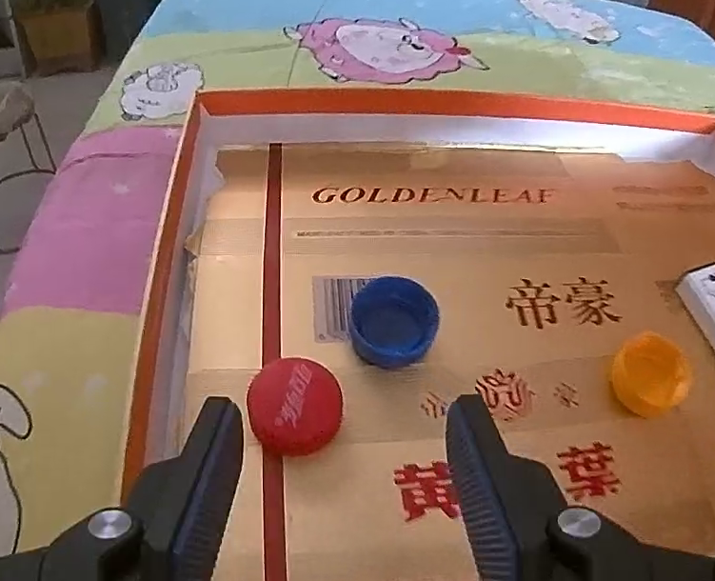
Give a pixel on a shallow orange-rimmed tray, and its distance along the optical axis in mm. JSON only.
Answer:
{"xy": [169, 263], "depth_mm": 201}

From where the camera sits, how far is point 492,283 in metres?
0.224

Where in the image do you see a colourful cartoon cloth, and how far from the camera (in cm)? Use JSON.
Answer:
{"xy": [411, 50], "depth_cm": 37.5}

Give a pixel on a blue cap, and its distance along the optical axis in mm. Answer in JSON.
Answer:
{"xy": [394, 320], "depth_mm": 199}

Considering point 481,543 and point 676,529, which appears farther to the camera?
point 676,529

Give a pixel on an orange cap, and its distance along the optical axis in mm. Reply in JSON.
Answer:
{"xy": [647, 372], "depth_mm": 191}

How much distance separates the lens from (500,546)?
8.1 centimetres

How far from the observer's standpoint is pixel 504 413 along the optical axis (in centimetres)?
19.1

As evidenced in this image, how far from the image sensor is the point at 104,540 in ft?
0.239

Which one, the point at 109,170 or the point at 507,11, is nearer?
the point at 109,170

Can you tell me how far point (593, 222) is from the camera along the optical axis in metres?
0.255

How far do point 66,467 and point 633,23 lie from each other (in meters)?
0.563

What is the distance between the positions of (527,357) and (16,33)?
6.001ft

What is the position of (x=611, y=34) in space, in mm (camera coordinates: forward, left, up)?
(441, -224, 220)

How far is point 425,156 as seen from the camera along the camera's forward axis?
0.283 meters

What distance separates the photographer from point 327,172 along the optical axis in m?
0.269

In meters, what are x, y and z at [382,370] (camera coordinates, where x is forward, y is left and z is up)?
(0.198, -0.008, -0.027)

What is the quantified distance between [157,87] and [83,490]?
0.818 ft

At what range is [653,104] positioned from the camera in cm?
35.9

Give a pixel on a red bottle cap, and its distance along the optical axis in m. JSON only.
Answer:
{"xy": [296, 410], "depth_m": 0.172}
